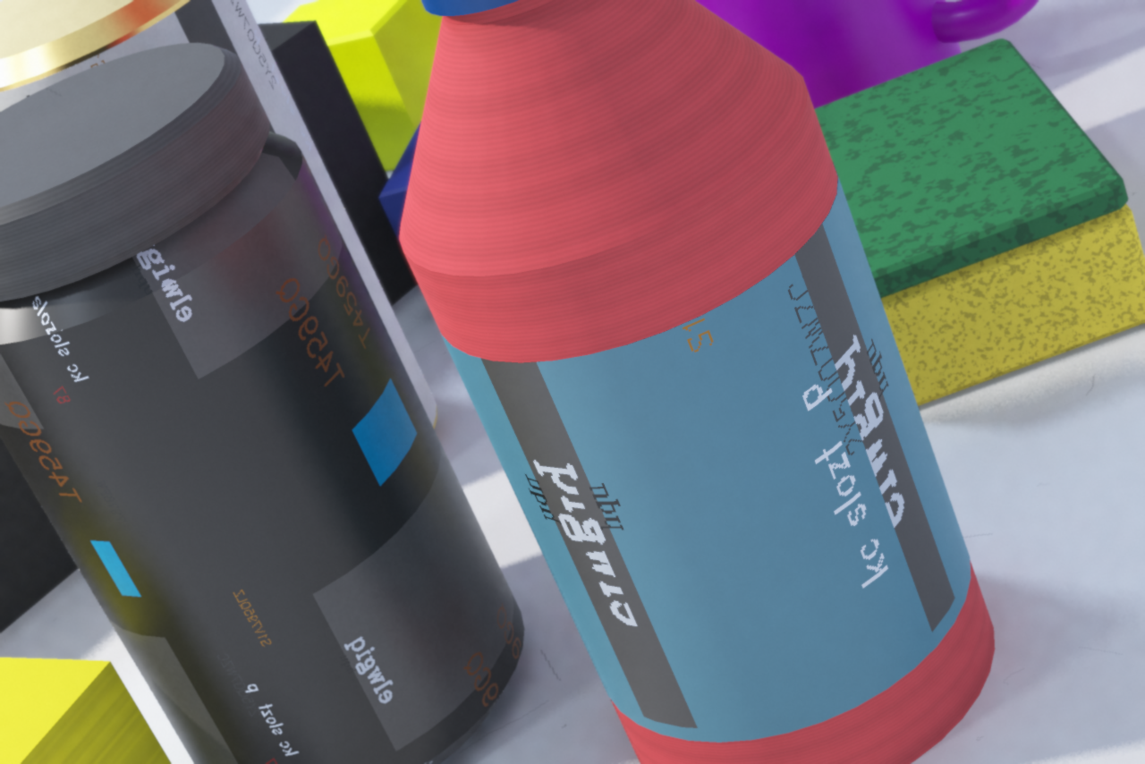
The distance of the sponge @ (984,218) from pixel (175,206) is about 161 mm.
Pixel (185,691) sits 360 mm from the camera.
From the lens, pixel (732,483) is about 301 mm away.
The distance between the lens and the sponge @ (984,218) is 402 mm.
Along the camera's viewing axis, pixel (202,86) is 331 mm out.
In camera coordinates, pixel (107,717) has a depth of 363 mm.
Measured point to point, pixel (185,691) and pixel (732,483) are 113 mm apart.
